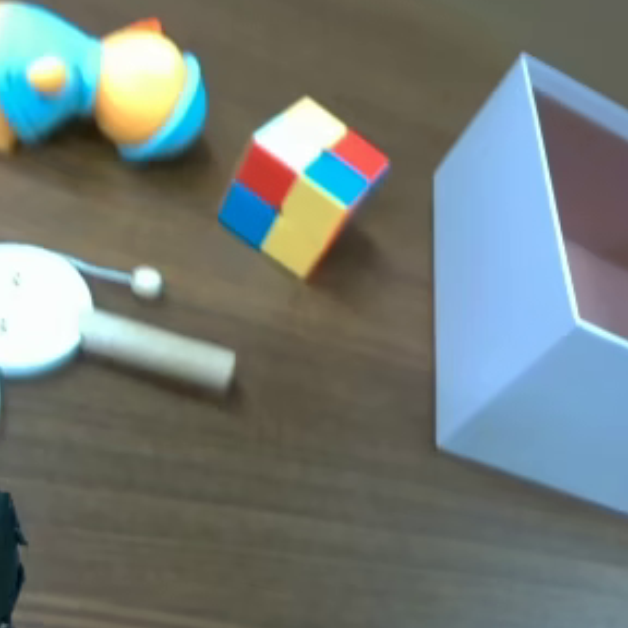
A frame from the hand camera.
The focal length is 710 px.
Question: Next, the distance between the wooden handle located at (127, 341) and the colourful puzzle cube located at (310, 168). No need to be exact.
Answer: 10 centimeters

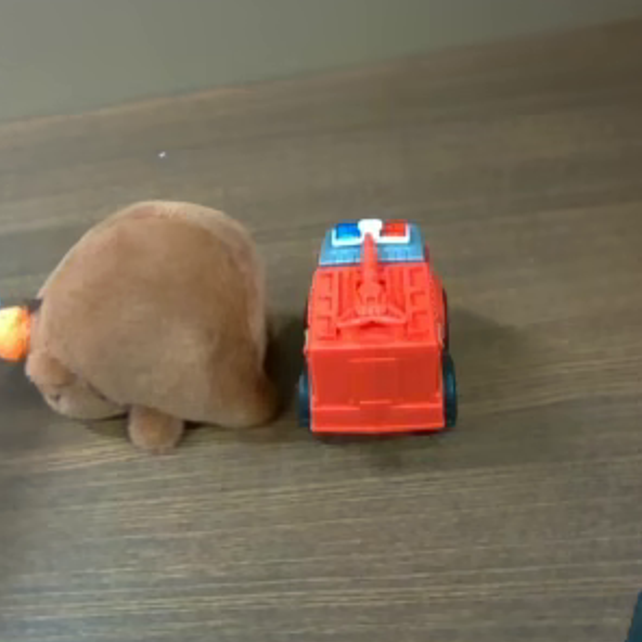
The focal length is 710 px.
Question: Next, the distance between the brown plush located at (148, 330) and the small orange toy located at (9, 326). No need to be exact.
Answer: 8 centimeters

